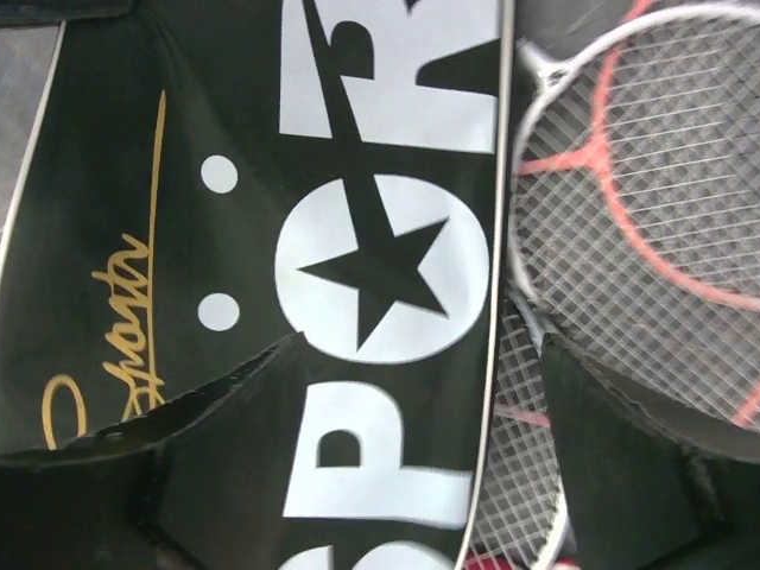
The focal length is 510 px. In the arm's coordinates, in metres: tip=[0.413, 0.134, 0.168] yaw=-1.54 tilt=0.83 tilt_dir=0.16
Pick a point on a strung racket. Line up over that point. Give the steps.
Strung racket: pixel (723, 202)
Where the gripper would land: (457, 304)
Gap right in the image ≈ 0.139 m
Gap up in the image ≈ 0.053 m
Image right, in the arm's axes = (cos(yaw), sin(yaw)) = (cos(-1.54), sin(-1.54)) = (0.031, -1.000)
Image up, in the arm's axes = (-sin(yaw), cos(yaw)) = (1.000, 0.031)
Move = gap right × image right + gap up × image up = 0.139 × (0.031, -1.000) + 0.053 × (1.000, 0.031) = (0.057, -0.137) m
New position = tip + move = (0.413, 0.134) + (0.057, -0.137) = (0.470, -0.003) m
Length of the move = √(0.057² + (-0.137)²) = 0.148 m
Lined up already (within 0.02 m)? 0.148 ≥ 0.02, so no
